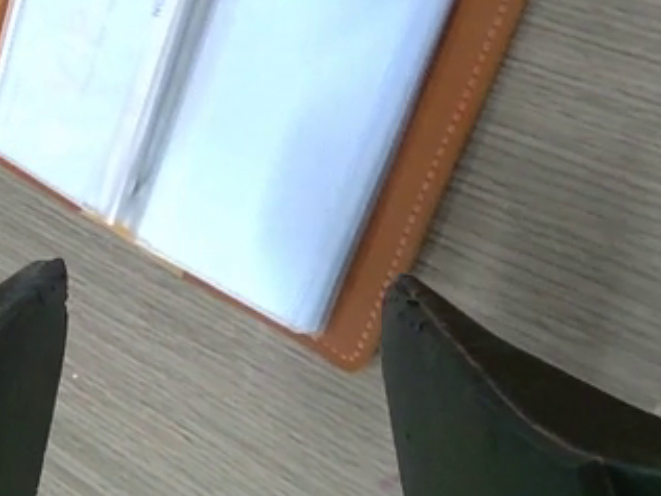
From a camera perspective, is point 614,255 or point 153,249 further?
point 153,249

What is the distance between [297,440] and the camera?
22.8cm

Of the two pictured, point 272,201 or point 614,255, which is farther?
point 272,201

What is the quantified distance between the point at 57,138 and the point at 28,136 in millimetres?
13

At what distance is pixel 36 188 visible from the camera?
0.254m

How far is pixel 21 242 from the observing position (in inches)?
10.29

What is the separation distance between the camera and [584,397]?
93 millimetres

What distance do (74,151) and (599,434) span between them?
0.190 m

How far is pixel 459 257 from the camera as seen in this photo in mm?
203

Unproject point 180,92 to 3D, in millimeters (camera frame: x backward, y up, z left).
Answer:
(-217, 42, 41)

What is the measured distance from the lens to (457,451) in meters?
0.104

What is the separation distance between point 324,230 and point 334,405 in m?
0.049

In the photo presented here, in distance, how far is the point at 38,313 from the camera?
126 mm

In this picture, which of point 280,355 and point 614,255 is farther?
point 280,355

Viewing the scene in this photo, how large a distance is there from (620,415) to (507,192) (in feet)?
0.372

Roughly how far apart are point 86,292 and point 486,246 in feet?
0.413

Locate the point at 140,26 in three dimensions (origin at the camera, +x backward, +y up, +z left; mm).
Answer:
(-220, 62, 53)

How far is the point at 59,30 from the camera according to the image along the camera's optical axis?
0.233 meters

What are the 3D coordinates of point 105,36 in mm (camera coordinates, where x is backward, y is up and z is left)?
(-225, 61, 65)

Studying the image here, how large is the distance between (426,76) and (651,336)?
0.076 meters

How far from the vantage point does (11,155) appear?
24.7cm
